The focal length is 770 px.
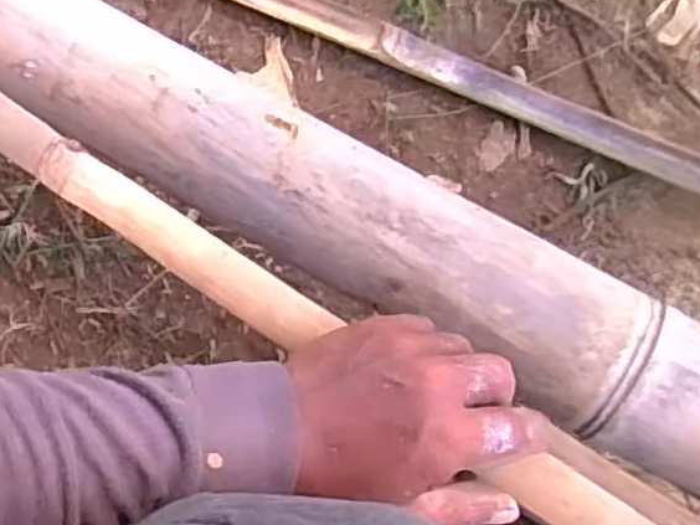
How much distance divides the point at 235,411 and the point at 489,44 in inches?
21.09

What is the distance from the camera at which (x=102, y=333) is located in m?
0.62

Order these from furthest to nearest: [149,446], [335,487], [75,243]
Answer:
[75,243] > [335,487] > [149,446]

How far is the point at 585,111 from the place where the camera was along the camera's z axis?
76.2 centimetres

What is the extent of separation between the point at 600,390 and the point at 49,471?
313 mm

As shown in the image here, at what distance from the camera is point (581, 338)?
1.548 feet

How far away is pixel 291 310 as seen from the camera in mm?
406

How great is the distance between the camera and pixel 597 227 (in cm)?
74.7

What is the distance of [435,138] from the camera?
2.387 ft

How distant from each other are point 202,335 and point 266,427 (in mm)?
310

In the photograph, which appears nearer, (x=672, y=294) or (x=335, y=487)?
(x=335, y=487)

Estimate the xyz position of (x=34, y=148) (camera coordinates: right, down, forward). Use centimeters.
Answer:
(-17.6, -6.4, 40.8)

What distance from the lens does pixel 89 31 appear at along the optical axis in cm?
49.2

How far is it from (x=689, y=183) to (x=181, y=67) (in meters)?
0.49

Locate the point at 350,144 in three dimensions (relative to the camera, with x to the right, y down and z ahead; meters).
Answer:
(-0.003, -0.074, 0.500)

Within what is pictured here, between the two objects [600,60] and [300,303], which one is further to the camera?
[600,60]

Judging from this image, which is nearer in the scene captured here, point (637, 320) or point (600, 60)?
point (637, 320)

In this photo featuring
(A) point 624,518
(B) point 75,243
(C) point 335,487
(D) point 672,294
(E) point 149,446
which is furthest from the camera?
(D) point 672,294

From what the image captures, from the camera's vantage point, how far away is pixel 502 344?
48.3 centimetres

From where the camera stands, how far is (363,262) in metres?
0.49

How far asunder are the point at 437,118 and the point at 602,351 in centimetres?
32.4

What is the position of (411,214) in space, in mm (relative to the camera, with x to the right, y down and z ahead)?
(33, -29, 480)

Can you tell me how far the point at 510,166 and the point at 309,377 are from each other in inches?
17.00
